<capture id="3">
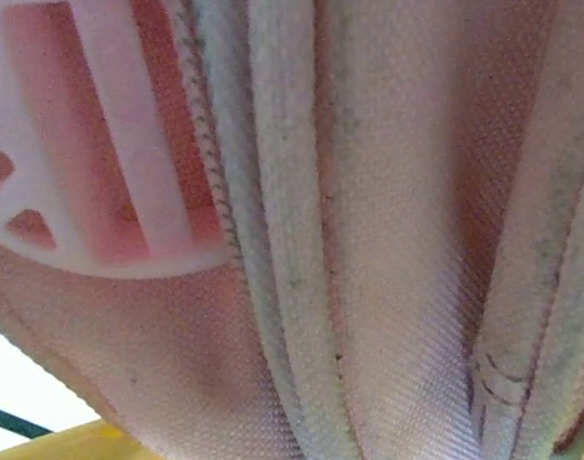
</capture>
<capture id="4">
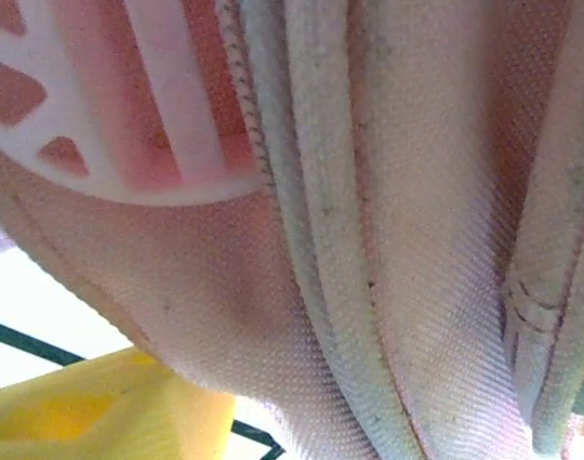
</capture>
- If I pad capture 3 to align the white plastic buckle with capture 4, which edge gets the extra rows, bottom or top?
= bottom
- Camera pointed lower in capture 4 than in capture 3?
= yes
